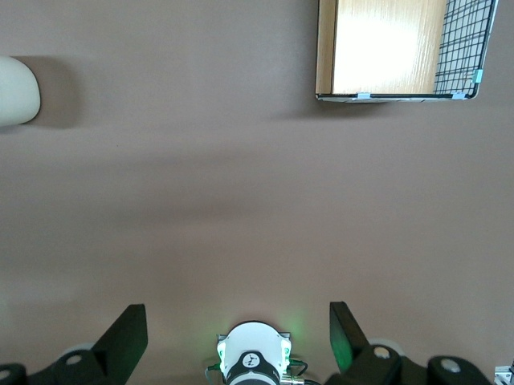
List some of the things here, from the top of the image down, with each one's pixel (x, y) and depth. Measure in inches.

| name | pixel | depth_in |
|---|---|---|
| black wire basket | [467, 24] | 15.9 |
| light wooden board | [387, 46] | 18.1 |
| white rounded object | [19, 91] | 21.7 |

